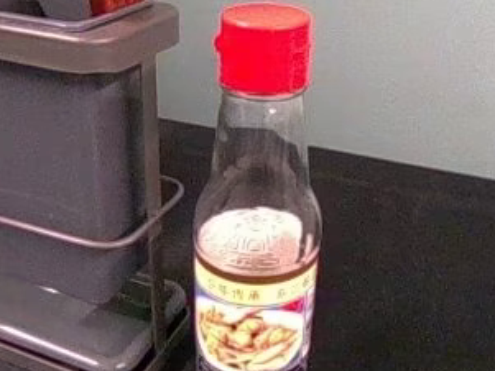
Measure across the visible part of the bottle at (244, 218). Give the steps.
Physical size ≈ 4.6 cm
Edge pixels: (194, 218), (321, 218)
Size in the image = 321 - 194 = 127 px
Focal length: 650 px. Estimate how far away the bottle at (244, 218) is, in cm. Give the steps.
Distance from the camera = focal length · physical size / size in the image = 650 · 4.6 / 127 = 23.5 cm
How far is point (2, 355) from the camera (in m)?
0.305
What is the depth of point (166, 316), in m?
0.310
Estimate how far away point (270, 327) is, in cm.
24.0
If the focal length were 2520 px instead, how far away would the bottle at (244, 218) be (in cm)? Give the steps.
Distance from the camera = focal length · physical size / size in the image = 2520 · 4.6 / 127 = 91.3 cm
